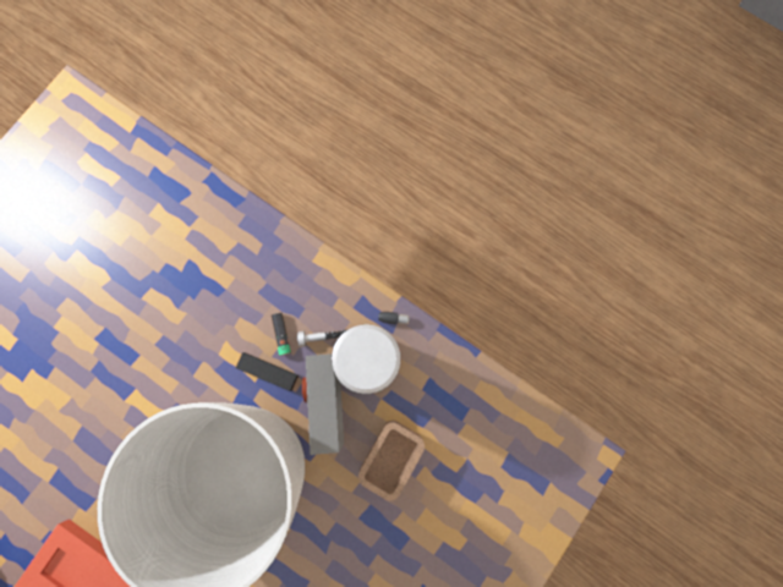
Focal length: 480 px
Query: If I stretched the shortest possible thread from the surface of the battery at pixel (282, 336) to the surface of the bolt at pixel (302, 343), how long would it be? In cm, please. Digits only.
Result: 1.2
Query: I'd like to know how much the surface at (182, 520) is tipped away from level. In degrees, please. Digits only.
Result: 83
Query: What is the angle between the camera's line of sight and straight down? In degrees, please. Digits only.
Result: 9
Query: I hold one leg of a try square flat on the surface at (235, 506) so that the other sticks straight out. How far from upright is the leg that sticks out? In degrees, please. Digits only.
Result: 0
